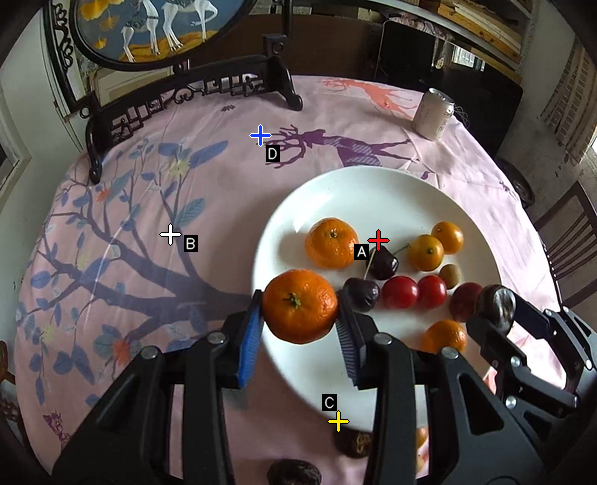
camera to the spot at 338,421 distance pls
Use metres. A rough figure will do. Approx. 0.11 metres.
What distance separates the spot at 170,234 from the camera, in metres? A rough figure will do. Approx. 0.22 metres.
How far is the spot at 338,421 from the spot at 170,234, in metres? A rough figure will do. Approx. 0.23 metres.
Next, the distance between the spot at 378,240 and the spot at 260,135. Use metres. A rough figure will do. Approx. 0.22 metres.
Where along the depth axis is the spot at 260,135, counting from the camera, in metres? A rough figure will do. Approx. 0.30 metres.
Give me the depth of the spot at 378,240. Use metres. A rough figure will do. Approx. 0.22 metres.
